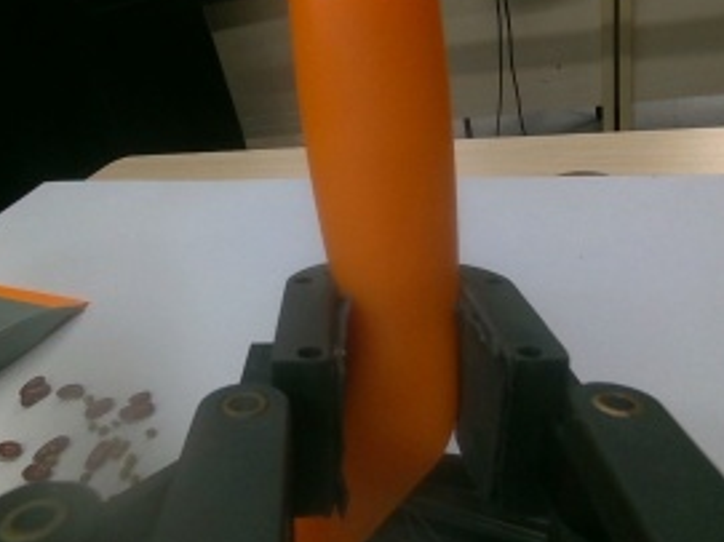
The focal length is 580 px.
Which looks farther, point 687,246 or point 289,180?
point 289,180

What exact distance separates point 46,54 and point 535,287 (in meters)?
1.359

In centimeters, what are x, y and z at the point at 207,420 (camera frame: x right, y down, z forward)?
(-1.8, 1.7, 6.5)

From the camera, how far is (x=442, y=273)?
8.8 centimetres

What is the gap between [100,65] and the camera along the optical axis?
1314 mm

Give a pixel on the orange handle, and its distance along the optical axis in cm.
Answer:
(378, 201), 8.2 cm

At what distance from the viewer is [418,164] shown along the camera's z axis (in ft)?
0.269

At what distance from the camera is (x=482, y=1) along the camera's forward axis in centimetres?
134.4

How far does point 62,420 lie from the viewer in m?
0.293

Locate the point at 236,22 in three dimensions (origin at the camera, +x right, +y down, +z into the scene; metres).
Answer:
(-0.346, -0.682, 1.587)

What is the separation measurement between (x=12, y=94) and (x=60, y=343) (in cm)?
115.0

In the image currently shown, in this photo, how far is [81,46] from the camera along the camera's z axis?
4.265 ft

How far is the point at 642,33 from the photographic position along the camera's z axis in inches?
50.40

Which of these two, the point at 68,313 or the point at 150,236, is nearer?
the point at 68,313

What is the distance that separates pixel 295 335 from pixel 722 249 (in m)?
0.269

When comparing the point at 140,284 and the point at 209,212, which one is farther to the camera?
the point at 209,212

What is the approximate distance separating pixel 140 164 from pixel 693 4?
1166 mm

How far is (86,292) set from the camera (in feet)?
1.319
